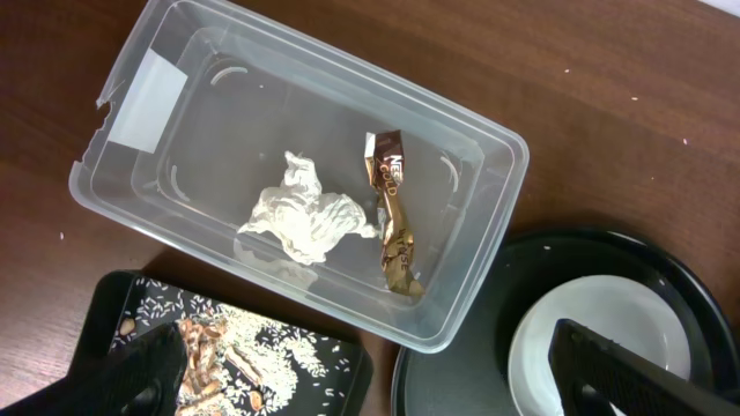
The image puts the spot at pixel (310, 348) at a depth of 39 cm.
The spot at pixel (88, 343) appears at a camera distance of 36 cm.
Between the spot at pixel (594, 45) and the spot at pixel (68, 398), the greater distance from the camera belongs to the spot at pixel (594, 45).
